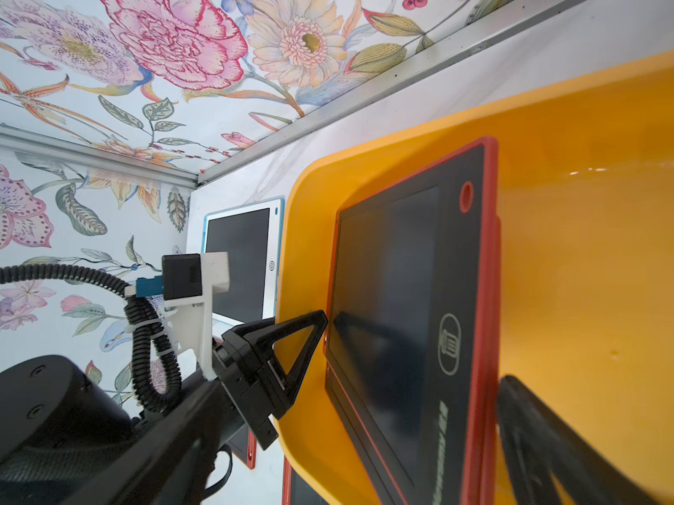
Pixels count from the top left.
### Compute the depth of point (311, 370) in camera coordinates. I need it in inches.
about 11.3 inches

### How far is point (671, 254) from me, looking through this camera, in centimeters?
about 13.8 centimeters

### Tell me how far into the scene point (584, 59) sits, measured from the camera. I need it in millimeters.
about 175 millimeters

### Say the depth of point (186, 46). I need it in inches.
about 11.9 inches

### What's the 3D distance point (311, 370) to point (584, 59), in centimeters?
about 31.9 centimeters

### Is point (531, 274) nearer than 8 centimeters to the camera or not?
nope

